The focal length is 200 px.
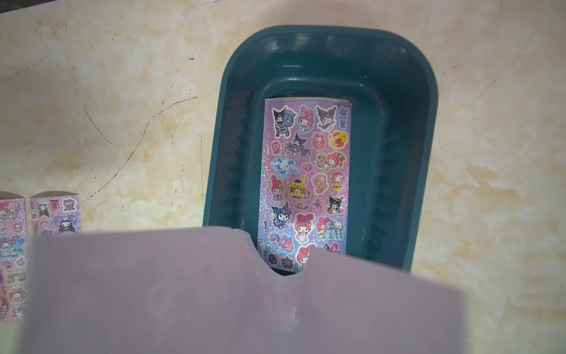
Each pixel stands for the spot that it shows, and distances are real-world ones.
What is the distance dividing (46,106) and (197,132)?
0.234 metres

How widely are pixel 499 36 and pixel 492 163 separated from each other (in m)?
0.111

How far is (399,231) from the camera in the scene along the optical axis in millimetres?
156

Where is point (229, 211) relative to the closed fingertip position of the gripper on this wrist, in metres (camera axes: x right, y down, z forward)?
(-0.047, -0.011, 0.105)

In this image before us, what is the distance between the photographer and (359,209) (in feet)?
0.681

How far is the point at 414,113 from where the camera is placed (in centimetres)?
15.6

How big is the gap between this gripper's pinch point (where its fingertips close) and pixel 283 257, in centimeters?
12.7

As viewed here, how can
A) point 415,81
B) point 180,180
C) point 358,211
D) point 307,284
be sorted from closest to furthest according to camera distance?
point 307,284 → point 415,81 → point 358,211 → point 180,180

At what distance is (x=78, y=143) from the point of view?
0.269 meters

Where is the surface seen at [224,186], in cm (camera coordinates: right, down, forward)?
(-4.8, 1.4, 18.3)

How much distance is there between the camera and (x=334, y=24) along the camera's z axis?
211mm

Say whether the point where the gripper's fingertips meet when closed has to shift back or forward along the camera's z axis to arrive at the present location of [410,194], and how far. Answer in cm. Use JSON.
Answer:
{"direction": "forward", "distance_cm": 5.5}

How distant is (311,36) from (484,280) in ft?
0.886

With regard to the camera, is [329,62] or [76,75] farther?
[76,75]

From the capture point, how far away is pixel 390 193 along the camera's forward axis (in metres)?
0.179

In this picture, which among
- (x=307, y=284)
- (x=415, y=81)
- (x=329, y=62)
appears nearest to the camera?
(x=307, y=284)

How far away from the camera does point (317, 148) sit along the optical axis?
20.6 cm

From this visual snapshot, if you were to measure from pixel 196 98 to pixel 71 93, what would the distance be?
18.7cm

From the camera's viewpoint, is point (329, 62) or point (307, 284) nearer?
point (307, 284)

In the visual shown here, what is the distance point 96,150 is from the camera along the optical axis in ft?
0.868

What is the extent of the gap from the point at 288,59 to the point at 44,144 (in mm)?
357

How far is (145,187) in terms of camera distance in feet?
0.833

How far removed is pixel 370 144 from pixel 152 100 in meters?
0.263

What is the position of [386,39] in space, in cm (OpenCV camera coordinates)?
(8.2, -8.9, 14.6)

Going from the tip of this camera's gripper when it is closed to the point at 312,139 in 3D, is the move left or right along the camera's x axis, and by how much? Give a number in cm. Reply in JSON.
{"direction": "right", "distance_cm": 3.7}

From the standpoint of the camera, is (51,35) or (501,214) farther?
(51,35)

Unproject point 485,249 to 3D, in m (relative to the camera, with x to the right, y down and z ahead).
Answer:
(0.205, 0.072, 0.194)
